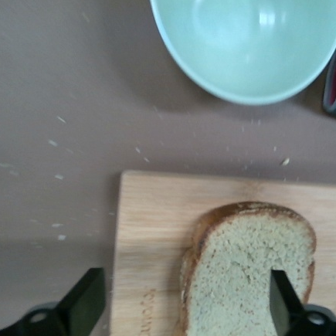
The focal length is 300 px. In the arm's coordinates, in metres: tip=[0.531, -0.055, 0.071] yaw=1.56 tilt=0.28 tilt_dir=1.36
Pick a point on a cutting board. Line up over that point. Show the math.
Cutting board: pixel (146, 238)
Going straight down, the gripper lands at: (171, 236)
Gap right in the picture ≈ -0.019 m
Gap up in the picture ≈ 0.002 m
Picture right, in the arm's axes = (cos(yaw), sin(yaw)) = (cos(1.56), sin(1.56)) = (0.011, 1.000)
Picture up, in the arm's axes = (-sin(yaw), cos(yaw)) = (-1.000, 0.011)
Move = gap right × picture right + gap up × picture up = -0.019 × (0.011, 1.000) + 0.002 × (-1.000, 0.011) = (-0.002, -0.019) m
Target = tip + move = (0.531, -0.055) + (-0.002, -0.019) = (0.529, -0.074) m
Length of the move = √((-0.002)² + (-0.019)²) = 0.019 m
Lined up already (within 0.02 m)? 0.019 < 0.02, so yes
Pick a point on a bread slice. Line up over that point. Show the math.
Bread slice: pixel (250, 277)
Going straight down, the gripper lands at: (171, 236)
Gap right in the picture ≈ 0.058 m
Gap up in the picture ≈ -0.036 m
Picture right, in the arm's axes = (cos(yaw), sin(yaw)) = (cos(1.56), sin(1.56)) = (0.011, 1.000)
Picture up, in the arm's axes = (-sin(yaw), cos(yaw)) = (-1.000, 0.011)
Move = gap right × picture right + gap up × picture up = 0.058 × (0.011, 1.000) + (-0.036) × (-1.000, 0.011) = (0.037, 0.058) m
Target = tip + move = (0.531, -0.055) + (0.037, 0.058) = (0.568, 0.003) m
Length of the move = √(0.037² + 0.058²) = 0.069 m
Lined up already (within 0.02 m)? 0.069 ≥ 0.02, so no
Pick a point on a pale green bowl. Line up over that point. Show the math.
Pale green bowl: pixel (249, 37)
Going straight down, the gripper lands at: (171, 236)
Gap right in the picture ≈ 0.059 m
Gap up in the picture ≈ 0.143 m
Picture right, in the arm's axes = (cos(yaw), sin(yaw)) = (cos(1.56), sin(1.56)) = (0.011, 1.000)
Picture up, in the arm's axes = (-sin(yaw), cos(yaw)) = (-1.000, 0.011)
Move = gap right × picture right + gap up × picture up = 0.059 × (0.011, 1.000) + 0.143 × (-1.000, 0.011) = (-0.142, 0.061) m
Target = tip + move = (0.531, -0.055) + (-0.142, 0.061) = (0.389, 0.006) m
Length of the move = √((-0.142)² + 0.061²) = 0.155 m
Lined up already (within 0.02 m)? 0.155 ≥ 0.02, so no
